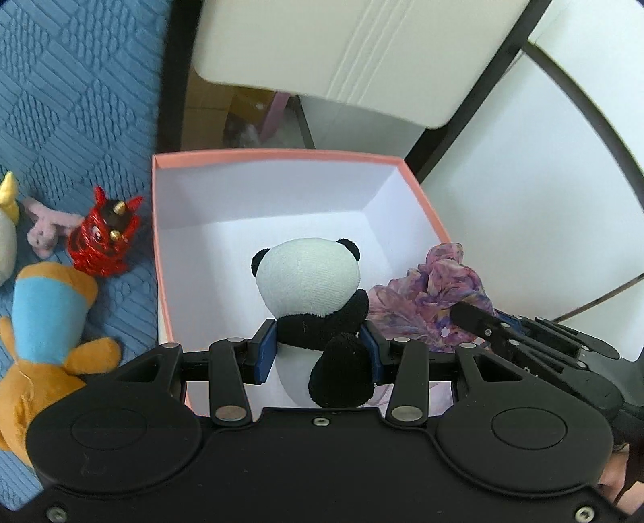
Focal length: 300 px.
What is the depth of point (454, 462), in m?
0.043
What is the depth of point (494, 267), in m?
0.393
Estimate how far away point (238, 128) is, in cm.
78.1
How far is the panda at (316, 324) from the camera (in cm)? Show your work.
True size ~ 4.1 cm
Edge pixels: (277, 332), (366, 315)
Size in pixels = sqrt((366 - 277)**2 + (332 - 315)**2) = 91 px
Distance = focal length * true size / size in pixels = 300 * 4.1 / 91 = 13.5 cm
